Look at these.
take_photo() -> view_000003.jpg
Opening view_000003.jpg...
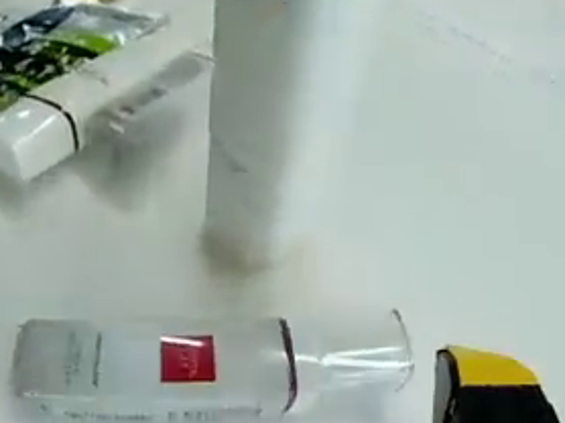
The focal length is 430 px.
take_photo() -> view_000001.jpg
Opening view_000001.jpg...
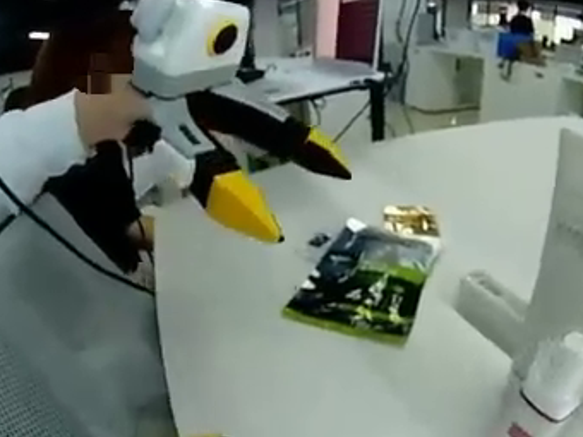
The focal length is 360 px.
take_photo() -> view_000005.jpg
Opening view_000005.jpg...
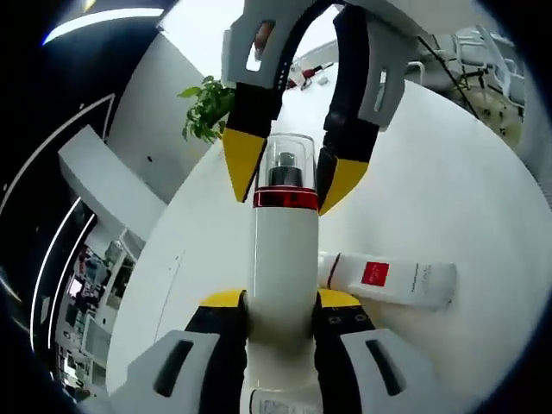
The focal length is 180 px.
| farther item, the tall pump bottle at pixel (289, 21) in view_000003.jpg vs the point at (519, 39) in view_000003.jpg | the point at (519, 39) in view_000003.jpg |
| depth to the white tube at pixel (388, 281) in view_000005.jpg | 9 centimeters |
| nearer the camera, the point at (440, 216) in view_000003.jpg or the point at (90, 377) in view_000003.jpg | the point at (90, 377) in view_000003.jpg |
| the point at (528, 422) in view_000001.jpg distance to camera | 13 centimeters |
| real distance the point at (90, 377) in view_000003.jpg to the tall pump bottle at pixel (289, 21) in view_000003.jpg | 11 centimeters |
